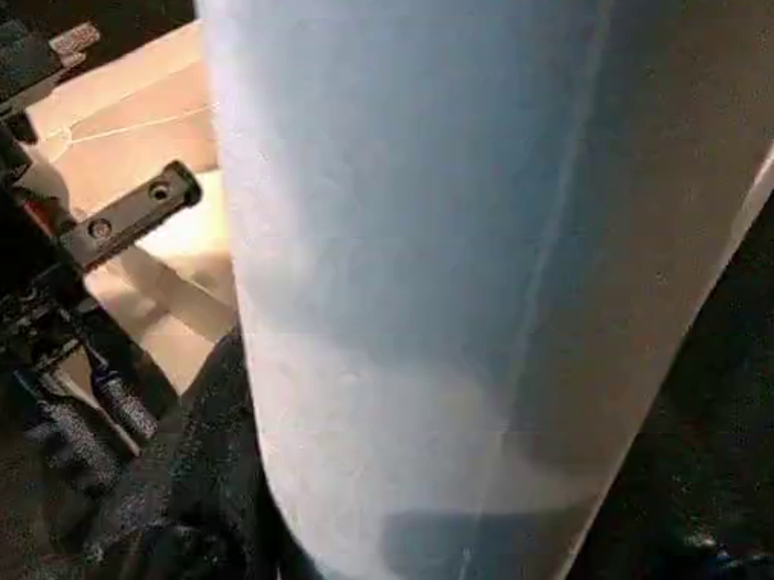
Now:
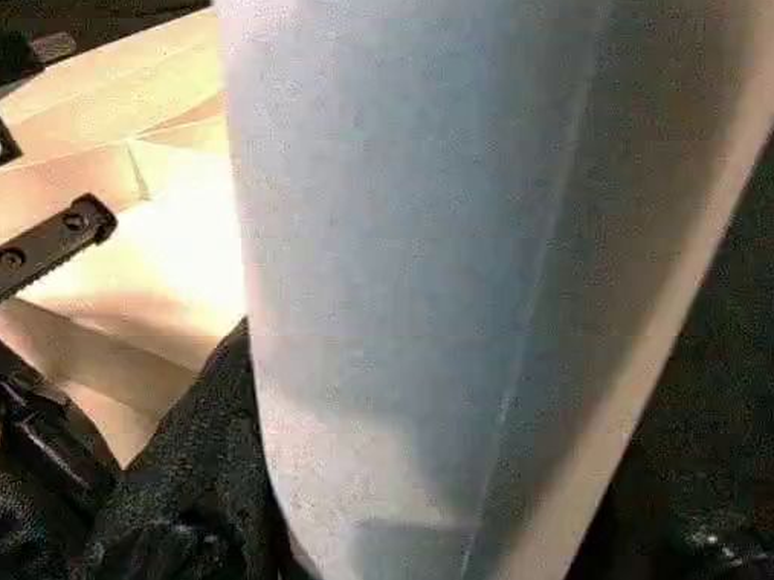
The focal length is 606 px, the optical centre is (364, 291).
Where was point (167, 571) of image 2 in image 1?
on the gripper
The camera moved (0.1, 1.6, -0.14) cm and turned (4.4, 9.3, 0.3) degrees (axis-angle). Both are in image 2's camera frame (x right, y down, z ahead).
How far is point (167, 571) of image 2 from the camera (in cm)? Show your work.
In image 1: it moves with the camera, so can't triangulate
Depth ≈ 5.8 cm
